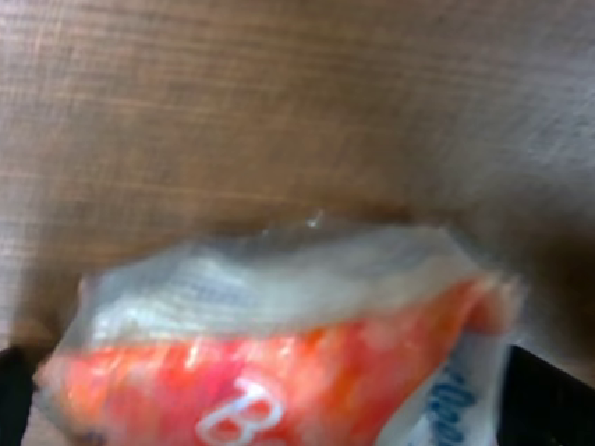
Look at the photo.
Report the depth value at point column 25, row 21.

approx. 0.070 meters

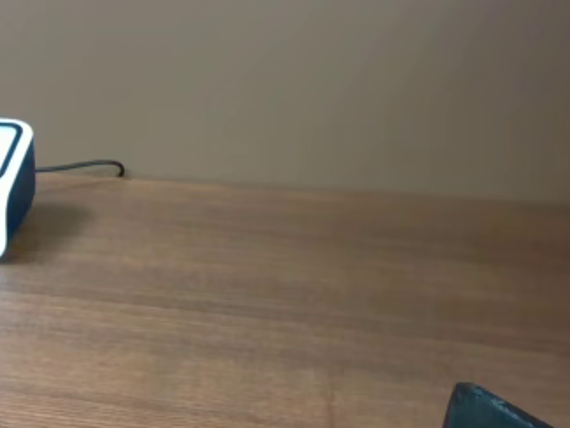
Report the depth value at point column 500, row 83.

approx. 0.607 meters

